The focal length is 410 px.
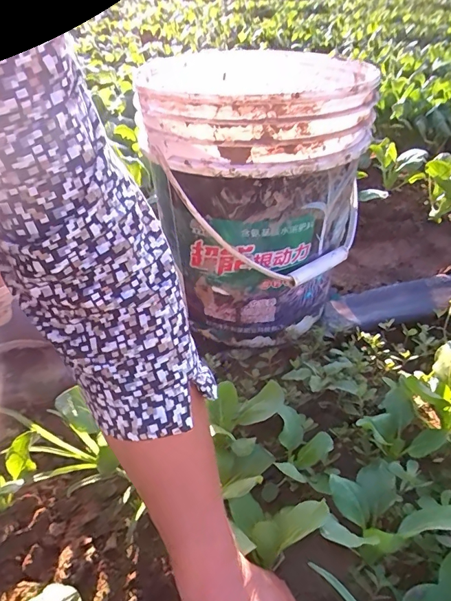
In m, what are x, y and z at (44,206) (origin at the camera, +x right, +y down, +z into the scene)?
(-0.100, -0.052, 0.230)

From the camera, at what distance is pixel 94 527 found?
454mm

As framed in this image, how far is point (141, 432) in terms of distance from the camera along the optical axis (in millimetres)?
278

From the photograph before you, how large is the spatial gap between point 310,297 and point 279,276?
0.356 feet

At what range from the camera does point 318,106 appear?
0.430 meters

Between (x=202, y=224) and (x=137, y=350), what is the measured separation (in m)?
0.263

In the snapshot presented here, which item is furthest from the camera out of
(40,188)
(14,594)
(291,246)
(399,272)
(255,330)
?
(399,272)

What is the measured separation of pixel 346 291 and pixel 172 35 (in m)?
2.023

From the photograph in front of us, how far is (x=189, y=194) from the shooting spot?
490 millimetres

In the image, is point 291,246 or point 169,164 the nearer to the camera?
point 169,164

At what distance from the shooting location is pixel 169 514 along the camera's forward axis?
0.987 feet

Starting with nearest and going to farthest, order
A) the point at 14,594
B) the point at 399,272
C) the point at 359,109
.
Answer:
the point at 14,594
the point at 359,109
the point at 399,272

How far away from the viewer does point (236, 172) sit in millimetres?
455

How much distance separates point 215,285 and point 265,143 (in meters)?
0.208

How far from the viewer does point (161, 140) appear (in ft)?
1.556

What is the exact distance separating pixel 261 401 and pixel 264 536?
5.37 inches

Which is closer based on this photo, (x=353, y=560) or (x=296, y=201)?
(x=353, y=560)

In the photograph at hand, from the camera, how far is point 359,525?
0.381 metres

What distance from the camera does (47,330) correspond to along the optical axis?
0.280 meters

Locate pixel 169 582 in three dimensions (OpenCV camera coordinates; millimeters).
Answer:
(-55, 278, 409)

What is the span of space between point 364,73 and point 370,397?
432 millimetres

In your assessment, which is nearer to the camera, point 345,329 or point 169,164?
point 169,164

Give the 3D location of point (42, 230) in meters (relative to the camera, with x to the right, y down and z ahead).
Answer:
(-0.104, -0.040, 0.236)
